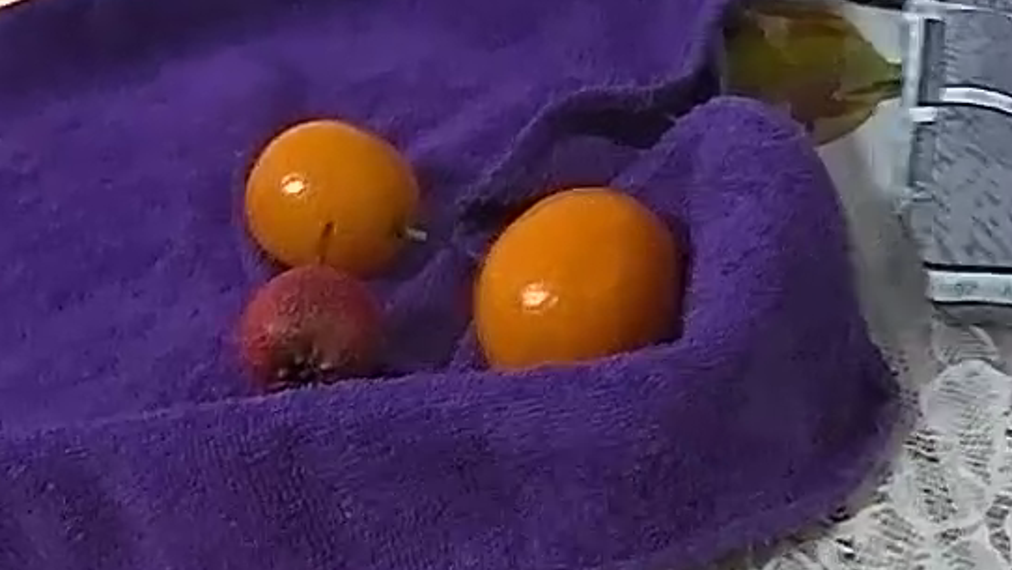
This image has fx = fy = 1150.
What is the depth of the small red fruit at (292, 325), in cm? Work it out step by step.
Real size ≈ 2.4 cm
Endpoints: (239, 332), (383, 314)
Size in pixels = √((383 - 239)² + (332 - 314)²) = 145 px
Distance from the camera = focal length × real size / size in pixels = 1150 × 2.4 / 145 = 19.0 cm
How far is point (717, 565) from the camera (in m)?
0.163
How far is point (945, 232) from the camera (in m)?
0.170
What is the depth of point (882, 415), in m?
0.171
